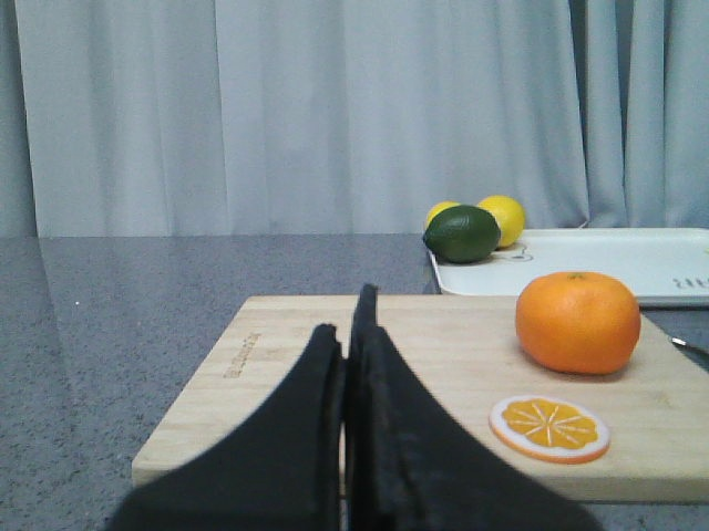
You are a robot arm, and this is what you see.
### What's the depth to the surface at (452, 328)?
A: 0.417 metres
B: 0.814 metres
A

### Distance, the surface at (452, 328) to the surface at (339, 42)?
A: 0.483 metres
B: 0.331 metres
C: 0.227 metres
A

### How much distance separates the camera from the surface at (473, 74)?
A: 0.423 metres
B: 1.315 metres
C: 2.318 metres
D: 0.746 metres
D

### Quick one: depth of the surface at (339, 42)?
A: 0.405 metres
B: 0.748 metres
B

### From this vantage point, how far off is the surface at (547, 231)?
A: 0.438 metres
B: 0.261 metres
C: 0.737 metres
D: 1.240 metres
C

